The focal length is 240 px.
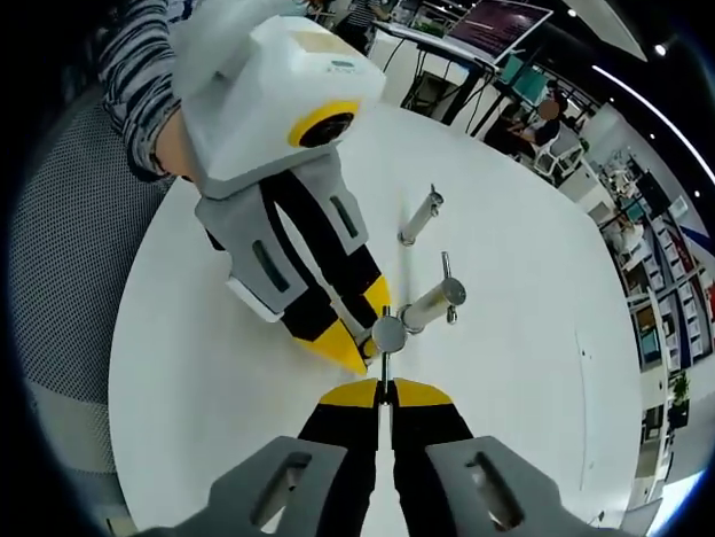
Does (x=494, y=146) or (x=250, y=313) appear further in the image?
(x=494, y=146)

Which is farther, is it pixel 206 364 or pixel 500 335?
pixel 500 335

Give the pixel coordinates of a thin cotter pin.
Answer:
(384, 368)

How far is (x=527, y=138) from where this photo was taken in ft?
4.89

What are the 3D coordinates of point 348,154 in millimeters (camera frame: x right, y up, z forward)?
(-12, 143, 282)

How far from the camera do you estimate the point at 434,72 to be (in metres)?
1.27

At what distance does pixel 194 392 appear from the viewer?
124 mm

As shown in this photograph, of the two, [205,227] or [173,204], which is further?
[173,204]

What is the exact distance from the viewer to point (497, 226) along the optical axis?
0.989 feet

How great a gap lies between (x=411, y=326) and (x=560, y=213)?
1.871 feet

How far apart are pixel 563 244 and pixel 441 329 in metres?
0.40

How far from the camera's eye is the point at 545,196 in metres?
0.45

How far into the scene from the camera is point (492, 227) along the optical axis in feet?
0.97

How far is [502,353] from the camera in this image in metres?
0.20

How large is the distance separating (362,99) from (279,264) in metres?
0.08

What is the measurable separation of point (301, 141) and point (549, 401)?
1.122 feet

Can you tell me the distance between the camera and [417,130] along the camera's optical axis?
1.227 feet

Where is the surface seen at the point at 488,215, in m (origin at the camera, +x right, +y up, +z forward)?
(0.188, 0.078, 0.307)
